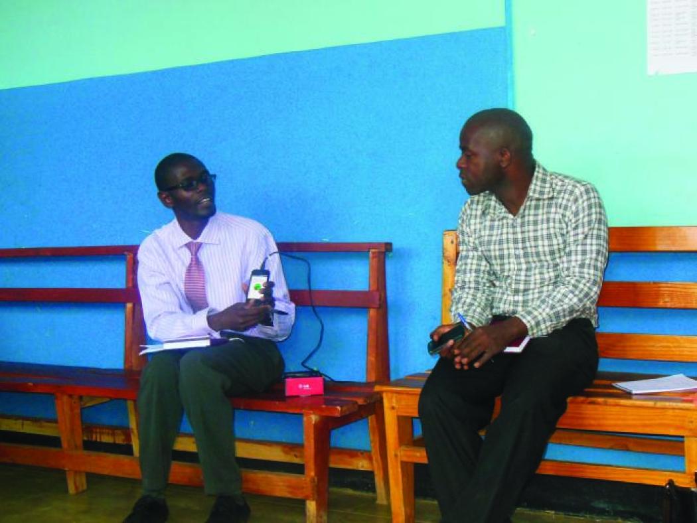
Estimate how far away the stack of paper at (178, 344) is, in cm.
297.9
